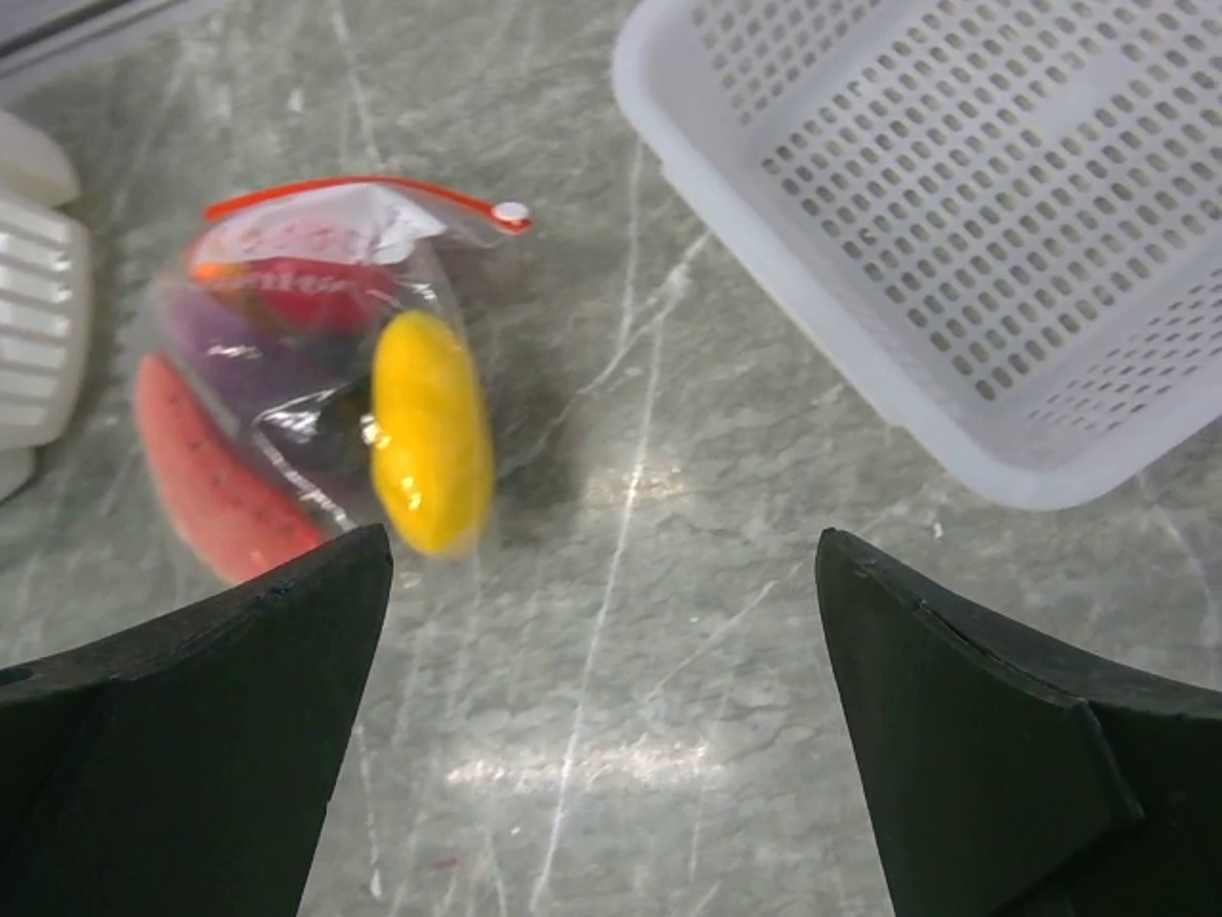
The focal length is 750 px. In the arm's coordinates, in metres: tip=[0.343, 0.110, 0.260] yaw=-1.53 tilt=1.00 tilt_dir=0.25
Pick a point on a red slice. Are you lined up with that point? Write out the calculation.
Red slice: pixel (231, 516)
Where the gripper would land if it went straight down: (769, 533)
Error right in the image ≈ -0.244 m
Error up in the image ≈ 0.007 m
Image right, in the arm's axes = (cos(yaw), sin(yaw)) = (cos(-1.53), sin(-1.53)) = (0.041, -0.999)
Image up, in the arm's axes = (-sin(yaw), cos(yaw)) = (0.999, 0.041)
Move = error right × image right + error up × image up = -0.244 × (0.041, -0.999) + 0.007 × (0.999, 0.041) = (-0.003, 0.244) m
Target = tip + move = (0.343, 0.110) + (-0.003, 0.244) = (0.340, 0.354) m
Distance to move = √((-0.003)² + 0.244²) = 0.244 m
Lined up (within 0.02 m)? 0.244 ≥ 0.02, so no
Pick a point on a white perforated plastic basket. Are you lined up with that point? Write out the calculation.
White perforated plastic basket: pixel (969, 190)
Where the gripper would land if it went straight down: (769, 533)
Error right in the image ≈ 0.100 m
Error up in the image ≈ 0.168 m
Image right, in the arm's axes = (cos(yaw), sin(yaw)) = (cos(-1.53), sin(-1.53)) = (0.041, -0.999)
Image up, in the arm's axes = (-sin(yaw), cos(yaw)) = (0.999, 0.041)
Move = error right × image right + error up × image up = 0.100 × (0.041, -0.999) + 0.168 × (0.999, 0.041) = (0.172, -0.093) m
Target = tip + move = (0.343, 0.110) + (0.172, -0.093) = (0.515, 0.017) m
Distance to move = √(0.172² + (-0.093)²) = 0.196 m
Lined up (within 0.02 m)? 0.196 ≥ 0.02, so no
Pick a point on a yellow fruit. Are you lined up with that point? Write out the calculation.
Yellow fruit: pixel (430, 444)
Where the gripper would land if it went straight down: (769, 533)
Error right in the image ≈ -0.140 m
Error up in the image ≈ 0.041 m
Image right, in the arm's axes = (cos(yaw), sin(yaw)) = (cos(-1.53), sin(-1.53)) = (0.041, -0.999)
Image up, in the arm's axes = (-sin(yaw), cos(yaw)) = (0.999, 0.041)
Move = error right × image right + error up × image up = -0.140 × (0.041, -0.999) + 0.041 × (0.999, 0.041) = (0.035, 0.142) m
Target = tip + move = (0.343, 0.110) + (0.035, 0.142) = (0.378, 0.252) m
Distance to move = √(0.035² + 0.142²) = 0.146 m
Lined up (within 0.02 m)? 0.146 ≥ 0.02, so no
